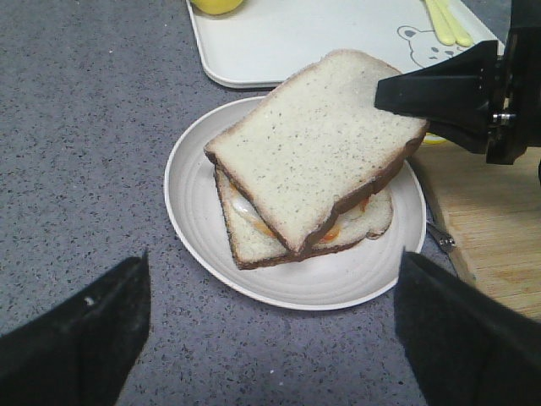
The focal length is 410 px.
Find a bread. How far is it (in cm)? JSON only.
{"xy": [314, 150], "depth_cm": 27.2}
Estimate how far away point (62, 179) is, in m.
0.315
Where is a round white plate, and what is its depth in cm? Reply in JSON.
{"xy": [342, 279], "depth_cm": 29.3}
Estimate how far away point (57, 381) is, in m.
0.066
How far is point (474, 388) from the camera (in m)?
0.076
